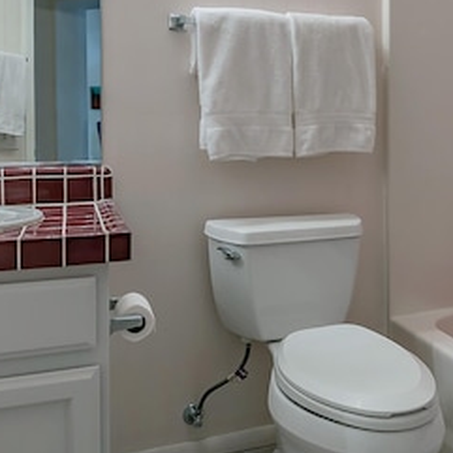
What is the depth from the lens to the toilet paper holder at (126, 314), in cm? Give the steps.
Edge pixels: (126, 295), (126, 333)
Actual size across the view ≈ 7.6 cm
Size in pixels = 333 − 295 = 38 px
Focal length ≈ 590 px
Depth = focal length × actual size / size in pixels = 590 × 7.6 / 38 = 118.0 cm
